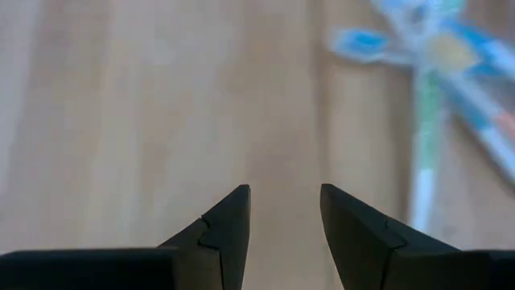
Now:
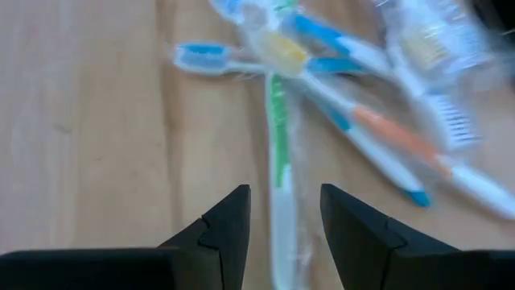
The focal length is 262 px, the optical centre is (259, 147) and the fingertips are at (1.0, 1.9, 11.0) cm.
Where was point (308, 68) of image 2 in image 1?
[464, 71]
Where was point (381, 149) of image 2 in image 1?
[512, 152]
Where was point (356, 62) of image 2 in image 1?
[497, 68]
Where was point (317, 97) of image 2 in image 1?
[463, 97]
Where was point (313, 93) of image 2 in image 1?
[461, 93]
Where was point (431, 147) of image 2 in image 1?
out of view
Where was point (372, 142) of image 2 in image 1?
[505, 145]
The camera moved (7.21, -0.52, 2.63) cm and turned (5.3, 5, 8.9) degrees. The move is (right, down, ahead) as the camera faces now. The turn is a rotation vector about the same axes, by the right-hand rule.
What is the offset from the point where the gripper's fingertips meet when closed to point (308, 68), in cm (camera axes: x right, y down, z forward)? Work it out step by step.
Match in image 1: (464, 71)
Lens distortion: small
With the camera's turn undone = (464, 71) rotated by (-5.3, -5, -8.9) degrees = (414, 74)
Shift in x = 414 - 308 = 106 px
Pixels from centre = 414 - 259 = 155 px
Depth = (focal length * move right - pixels from centre * move ahead) / shift = (262 * 7.21 - 155 * 2.63) / 106 = (1889.02 - 407.65) / 106 = 1481.37 / 106 = 14.0 cm
Right of the camera = (x - centre x) * depth / focal length = (308 - 259) * 14.0 / 262 = 2.6 cm
Down from the camera = (y - centre y) * depth / focal length = (68 - 147) * 14.0 / 262 = -4.2 cm
From the fingertips = (right, down, depth) - fingertips = (2.6, -4.2, 14.0) - (1.0, 1.9, 11.0) = (1.6, -6.1, 3.0) cm
Would the fingertips close on that exact spot? no
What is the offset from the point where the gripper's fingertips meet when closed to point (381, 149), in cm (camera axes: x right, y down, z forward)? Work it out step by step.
Match in image 1: (512, 152)
Lens distortion: small
With the camera's turn undone = (512, 152) rotated by (-5.3, -5, -8.9) degrees = (471, 140)
Shift in x = 471 - 381 = 90 px
Pixels from centre = 471 - 259 = 212 px
Depth = (focal length * move right - pixels from centre * move ahead) / shift = (262 * 7.21 - 212 * 2.63) / 90 = (1889.02 - 557.56) / 90 = 1331.46 / 90 = 14.8 cm
Right of the camera = (x - centre x) * depth / focal length = (381 - 259) * 14.8 / 262 = 6.9 cm
Down from the camera = (y - centre y) * depth / focal length = (149 - 147) * 14.8 / 262 = 0.1 cm
From the fingertips = (right, down, depth) - fingertips = (6.9, 0.1, 14.8) - (1.0, 1.9, 11.0) = (5.9, -1.8, 3.8) cm
Would the fingertips close on that exact spot? no
